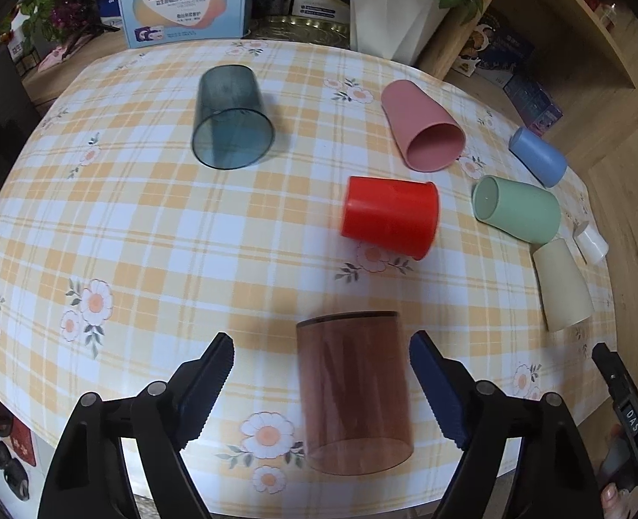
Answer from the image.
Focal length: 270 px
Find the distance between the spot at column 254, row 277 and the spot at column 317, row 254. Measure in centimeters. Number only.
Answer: 5.3
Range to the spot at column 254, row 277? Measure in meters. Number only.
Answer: 0.198
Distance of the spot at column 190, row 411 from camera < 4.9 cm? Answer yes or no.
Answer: No
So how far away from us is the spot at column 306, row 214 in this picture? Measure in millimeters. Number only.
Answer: 224
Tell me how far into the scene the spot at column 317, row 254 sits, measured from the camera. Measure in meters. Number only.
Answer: 0.214
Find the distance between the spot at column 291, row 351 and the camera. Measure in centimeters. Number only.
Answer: 18.4
